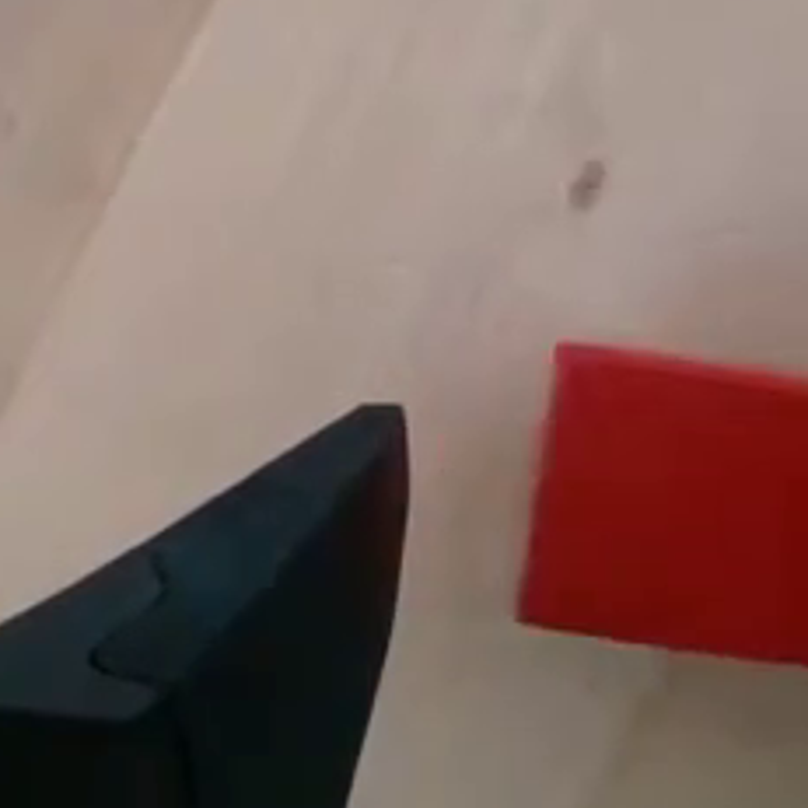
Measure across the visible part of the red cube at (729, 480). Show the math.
True size ≈ 2.8 cm
Edges: (704, 651), (747, 368)
Apparent size = √((747 − 704)² + (651 − 368)²) = 286 px
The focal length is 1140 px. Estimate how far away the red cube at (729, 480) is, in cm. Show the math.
Distance from the camera = focal length × true size ÷ apparent size = 1140 × 2.8 ÷ 286 = 11.2 cm
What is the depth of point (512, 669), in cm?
13.9
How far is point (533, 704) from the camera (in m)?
0.139
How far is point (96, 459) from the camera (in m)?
0.149
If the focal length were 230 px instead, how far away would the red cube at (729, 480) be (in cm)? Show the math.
Distance from the camera = focal length × true size ÷ apparent size = 230 × 2.8 ÷ 286 = 2.3 cm
